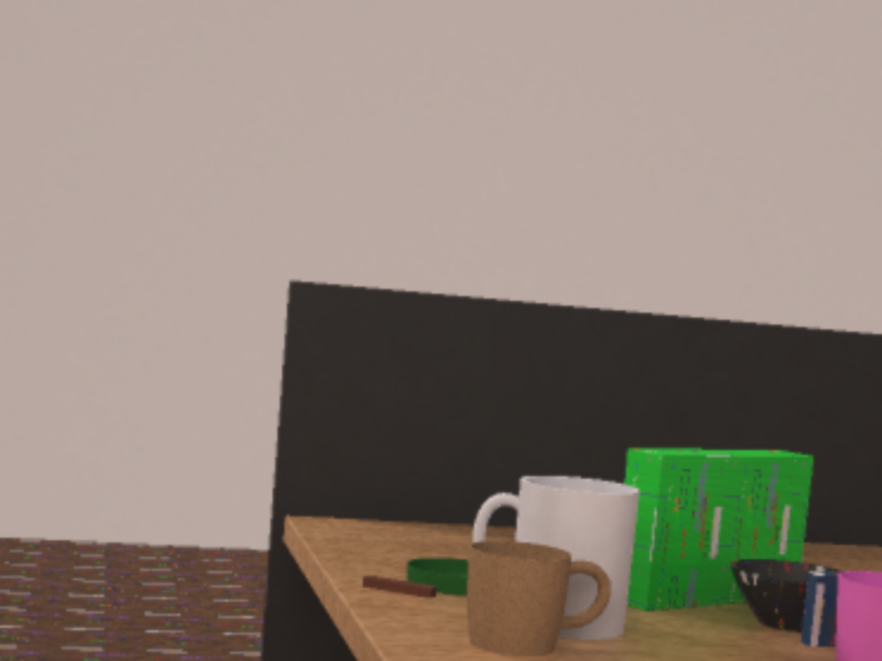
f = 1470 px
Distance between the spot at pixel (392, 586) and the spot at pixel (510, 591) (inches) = 8.7
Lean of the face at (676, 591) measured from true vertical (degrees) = 0
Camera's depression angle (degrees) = 1
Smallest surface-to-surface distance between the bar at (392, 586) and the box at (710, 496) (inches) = 6.4
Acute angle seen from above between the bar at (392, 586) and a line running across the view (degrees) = 23
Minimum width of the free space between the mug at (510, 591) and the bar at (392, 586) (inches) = 4.9
